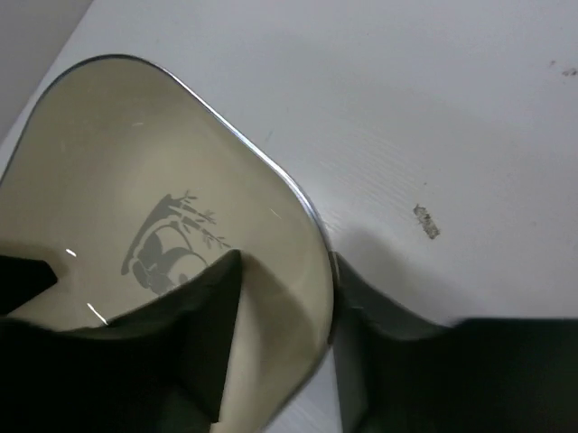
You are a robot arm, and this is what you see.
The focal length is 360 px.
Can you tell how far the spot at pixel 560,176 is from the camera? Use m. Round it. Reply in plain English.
Maybe 0.27 metres.
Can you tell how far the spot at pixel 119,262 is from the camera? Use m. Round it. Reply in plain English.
Maybe 0.17 metres.
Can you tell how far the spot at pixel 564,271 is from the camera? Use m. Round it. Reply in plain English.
Maybe 0.26 metres.
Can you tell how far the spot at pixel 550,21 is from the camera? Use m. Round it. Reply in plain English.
Maybe 0.30 metres.
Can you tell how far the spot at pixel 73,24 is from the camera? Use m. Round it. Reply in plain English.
Maybe 0.50 metres.
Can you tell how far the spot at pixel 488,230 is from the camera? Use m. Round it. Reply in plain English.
Maybe 0.28 metres.
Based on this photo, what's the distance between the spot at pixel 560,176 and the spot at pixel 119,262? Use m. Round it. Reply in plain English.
I'd say 0.31 metres.
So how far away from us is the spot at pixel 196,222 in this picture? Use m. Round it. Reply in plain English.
I'd say 0.16 metres.
